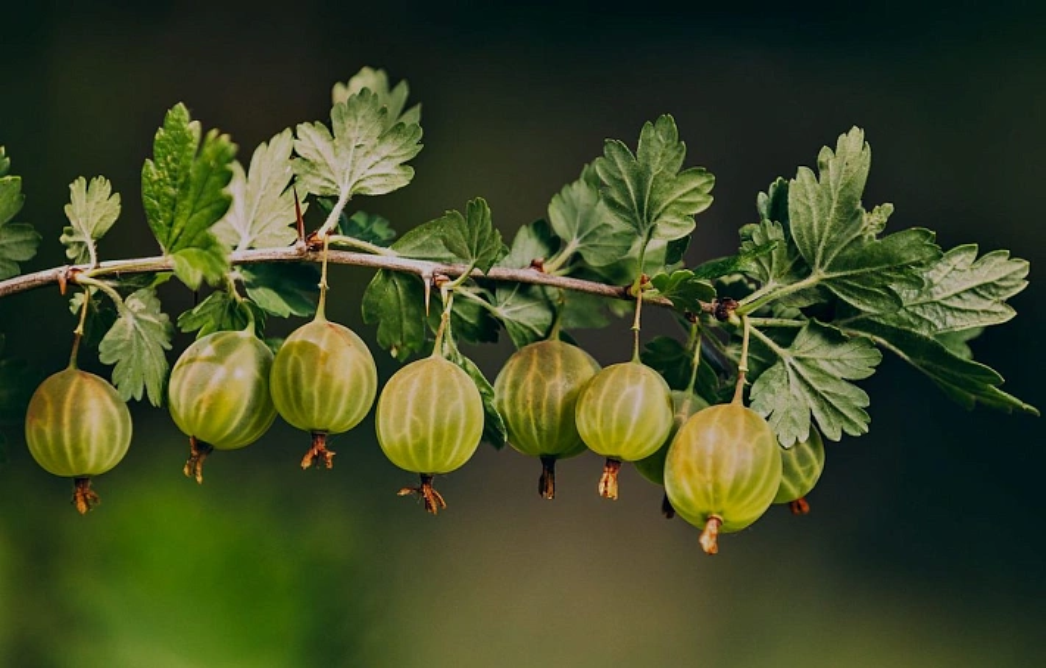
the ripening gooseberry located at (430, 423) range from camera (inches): 9.5
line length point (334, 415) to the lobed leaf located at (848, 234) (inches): 3.5
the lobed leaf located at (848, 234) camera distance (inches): 9.8
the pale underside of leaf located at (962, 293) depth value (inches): 10.2
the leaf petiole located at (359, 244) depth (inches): 9.9
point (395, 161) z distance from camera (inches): 10.2
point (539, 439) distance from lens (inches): 10.1
